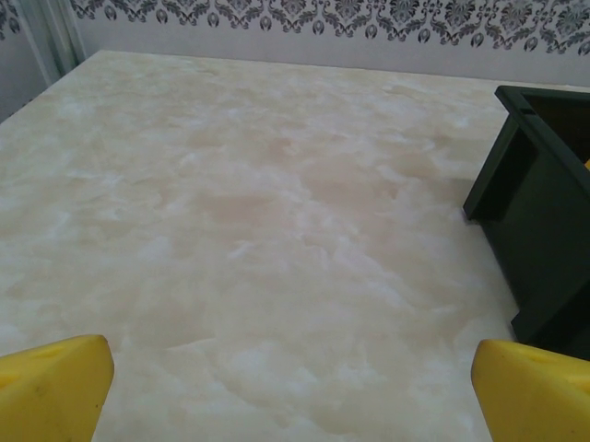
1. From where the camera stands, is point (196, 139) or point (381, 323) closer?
point (381, 323)
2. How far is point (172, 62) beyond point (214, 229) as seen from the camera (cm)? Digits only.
19.8
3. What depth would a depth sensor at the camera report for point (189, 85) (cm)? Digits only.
38.0
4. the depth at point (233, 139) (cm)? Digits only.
30.5
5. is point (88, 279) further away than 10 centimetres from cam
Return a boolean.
True
